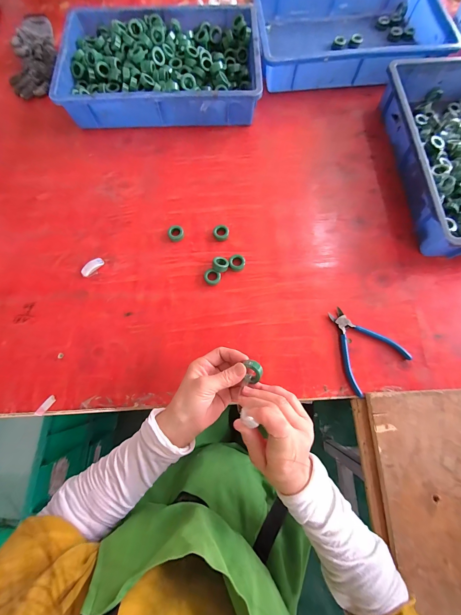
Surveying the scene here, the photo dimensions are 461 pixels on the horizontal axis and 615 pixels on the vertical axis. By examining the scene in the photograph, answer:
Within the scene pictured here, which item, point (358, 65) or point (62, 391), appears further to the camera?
point (358, 65)

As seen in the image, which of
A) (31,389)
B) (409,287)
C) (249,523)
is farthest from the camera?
(409,287)

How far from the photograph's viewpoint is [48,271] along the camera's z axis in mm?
484

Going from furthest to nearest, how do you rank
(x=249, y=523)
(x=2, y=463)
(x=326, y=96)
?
(x=2, y=463), (x=326, y=96), (x=249, y=523)

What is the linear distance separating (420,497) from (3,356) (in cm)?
71.3

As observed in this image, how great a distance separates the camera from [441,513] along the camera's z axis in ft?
1.217

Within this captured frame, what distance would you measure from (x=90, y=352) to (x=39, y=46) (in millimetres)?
807

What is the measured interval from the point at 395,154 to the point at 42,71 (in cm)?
84.9

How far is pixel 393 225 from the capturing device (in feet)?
1.659

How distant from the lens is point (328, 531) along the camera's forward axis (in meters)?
0.296

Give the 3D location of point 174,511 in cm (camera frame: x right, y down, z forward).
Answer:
(-7.4, 26.6, 32.9)

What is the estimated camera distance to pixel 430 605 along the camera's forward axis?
34.2cm

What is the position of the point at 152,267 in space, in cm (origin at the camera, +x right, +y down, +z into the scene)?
(-15.0, -7.8, 49.0)

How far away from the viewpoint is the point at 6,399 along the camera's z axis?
422 millimetres

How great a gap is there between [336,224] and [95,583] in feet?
1.993

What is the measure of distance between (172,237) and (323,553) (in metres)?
0.528

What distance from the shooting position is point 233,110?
1.816 ft

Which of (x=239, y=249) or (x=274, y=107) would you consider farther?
(x=274, y=107)

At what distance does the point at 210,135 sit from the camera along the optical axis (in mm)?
594

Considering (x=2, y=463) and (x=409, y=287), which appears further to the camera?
(x=2, y=463)

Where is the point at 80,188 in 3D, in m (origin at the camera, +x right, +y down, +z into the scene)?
(-0.324, -0.258, 0.546)

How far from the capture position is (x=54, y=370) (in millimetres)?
436

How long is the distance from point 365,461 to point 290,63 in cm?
80.0
